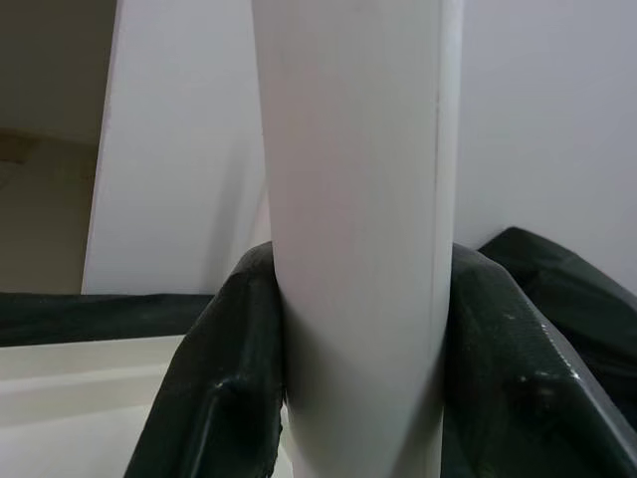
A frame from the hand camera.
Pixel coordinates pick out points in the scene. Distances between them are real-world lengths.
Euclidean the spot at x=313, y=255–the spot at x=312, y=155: 0.6 inches
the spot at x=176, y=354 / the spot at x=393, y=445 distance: 1.6 inches
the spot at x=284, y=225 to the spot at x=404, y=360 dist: 1.1 inches
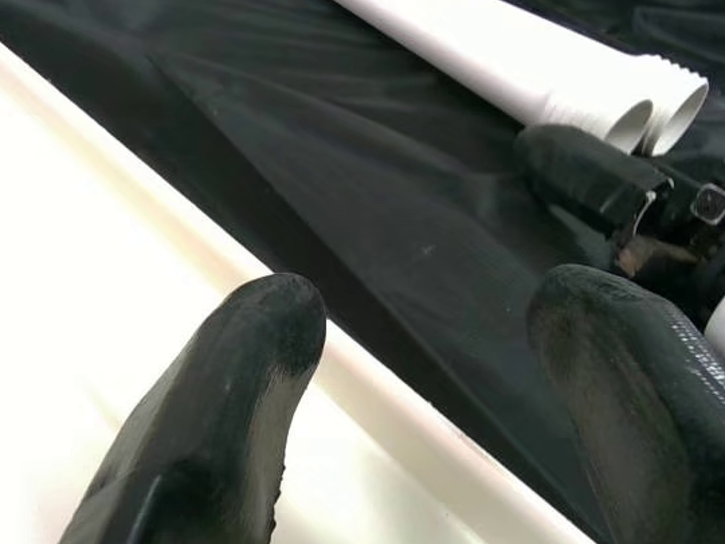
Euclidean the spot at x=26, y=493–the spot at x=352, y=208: 5.6 inches
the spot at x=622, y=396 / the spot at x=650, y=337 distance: 0.3 inches
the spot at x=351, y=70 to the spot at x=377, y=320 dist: 6.9 inches
